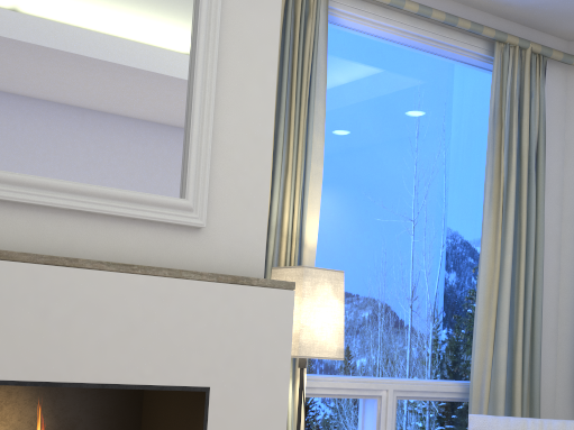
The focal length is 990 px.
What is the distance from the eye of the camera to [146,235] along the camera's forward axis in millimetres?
3110

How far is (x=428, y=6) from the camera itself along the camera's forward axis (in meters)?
4.35

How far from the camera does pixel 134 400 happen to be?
11.2 ft

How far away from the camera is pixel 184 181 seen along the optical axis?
3.18 meters

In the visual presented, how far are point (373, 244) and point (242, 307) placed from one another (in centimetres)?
115

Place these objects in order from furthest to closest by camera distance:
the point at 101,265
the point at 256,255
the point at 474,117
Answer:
the point at 474,117 → the point at 256,255 → the point at 101,265

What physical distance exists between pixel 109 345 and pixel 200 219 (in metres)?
0.52

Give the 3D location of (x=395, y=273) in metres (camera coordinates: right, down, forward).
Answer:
(0.47, 0.25, 4.23)

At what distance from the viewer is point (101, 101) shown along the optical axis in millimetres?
3059

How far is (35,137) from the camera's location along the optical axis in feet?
9.64

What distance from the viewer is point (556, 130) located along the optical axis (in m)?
4.75

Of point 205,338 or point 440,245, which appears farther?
point 440,245

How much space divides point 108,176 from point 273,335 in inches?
28.4

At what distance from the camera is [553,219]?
4.68m

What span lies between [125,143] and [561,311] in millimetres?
2477

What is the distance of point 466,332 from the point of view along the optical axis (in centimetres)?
443

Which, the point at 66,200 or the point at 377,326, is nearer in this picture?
the point at 66,200

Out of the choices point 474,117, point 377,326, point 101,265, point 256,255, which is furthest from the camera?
point 474,117

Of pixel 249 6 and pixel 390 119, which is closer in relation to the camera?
pixel 249 6

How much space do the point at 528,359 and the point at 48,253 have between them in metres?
2.34

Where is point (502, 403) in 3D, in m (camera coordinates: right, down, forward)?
(0.94, 0.82, 4.26)

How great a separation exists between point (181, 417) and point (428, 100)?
6.37 ft

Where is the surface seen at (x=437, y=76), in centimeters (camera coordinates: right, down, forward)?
(67, -62, 445)
